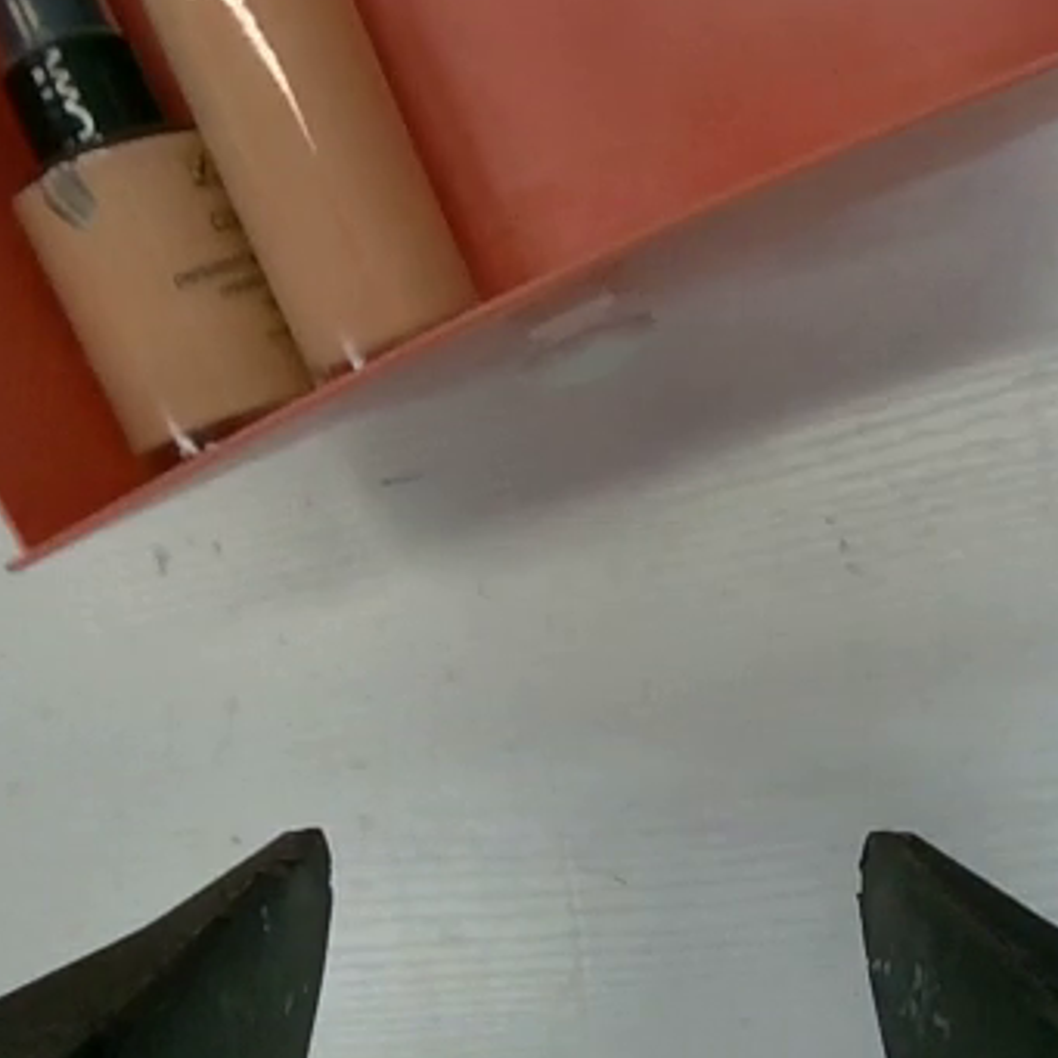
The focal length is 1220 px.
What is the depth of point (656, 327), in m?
0.249
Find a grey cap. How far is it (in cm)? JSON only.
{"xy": [41, 1], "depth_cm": 19.3}
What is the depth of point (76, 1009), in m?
0.093
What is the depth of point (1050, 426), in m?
0.233
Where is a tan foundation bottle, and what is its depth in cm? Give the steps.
Position in the image: (255, 17)
Opposite edges: (219, 155), (387, 83)
Size in the image = √((387 - 219)² + (155 - 83)²) = 183 px
Real size ≈ 2.9 cm
Depth = focal length · real size / size in the image = 1220 · 2.9 / 183 = 19.3 cm
